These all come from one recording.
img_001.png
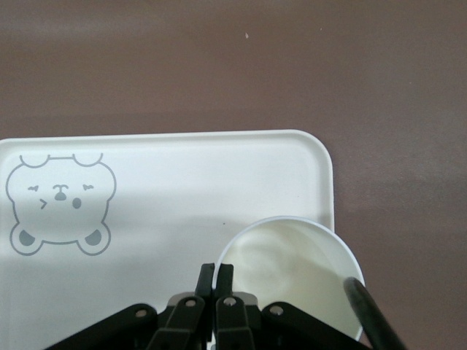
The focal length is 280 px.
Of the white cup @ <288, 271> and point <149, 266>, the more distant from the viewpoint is point <149, 266>.
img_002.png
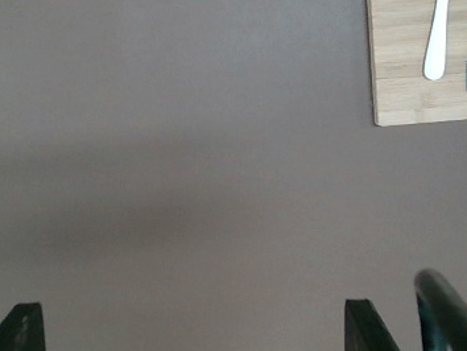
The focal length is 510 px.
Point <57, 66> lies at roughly 58.9 cm from the camera.
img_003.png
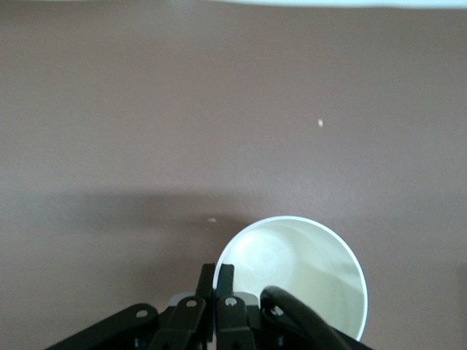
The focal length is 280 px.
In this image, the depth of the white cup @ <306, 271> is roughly 19.0 cm.
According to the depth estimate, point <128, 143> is 24.7 cm from the camera.
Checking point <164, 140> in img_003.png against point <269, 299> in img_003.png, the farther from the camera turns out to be point <164, 140> in img_003.png.
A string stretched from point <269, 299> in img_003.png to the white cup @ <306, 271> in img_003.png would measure 8.1 cm.
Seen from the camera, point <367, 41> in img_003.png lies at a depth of 25.8 cm.
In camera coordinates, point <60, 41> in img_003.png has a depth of 25.8 cm.
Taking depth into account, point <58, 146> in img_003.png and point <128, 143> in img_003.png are 6.2 cm apart.
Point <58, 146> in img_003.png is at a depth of 24.6 cm.
